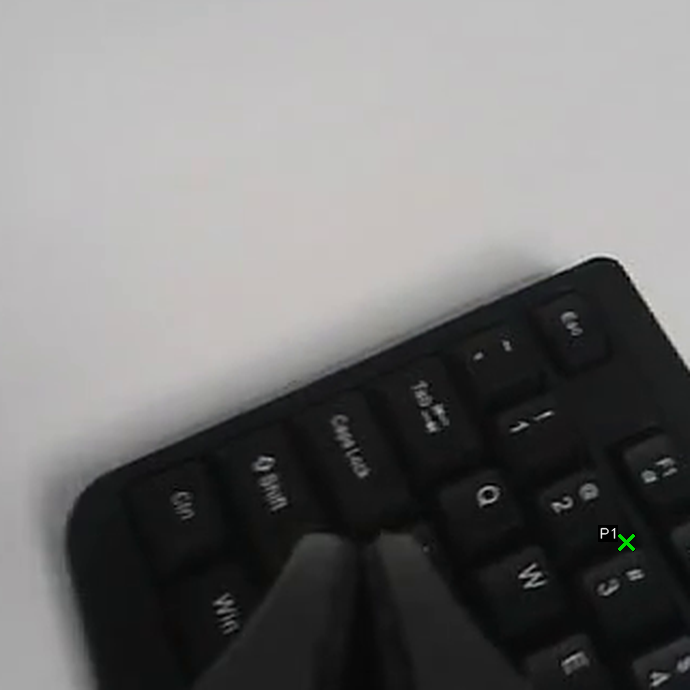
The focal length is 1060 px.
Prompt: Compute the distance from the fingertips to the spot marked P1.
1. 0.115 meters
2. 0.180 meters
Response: 1

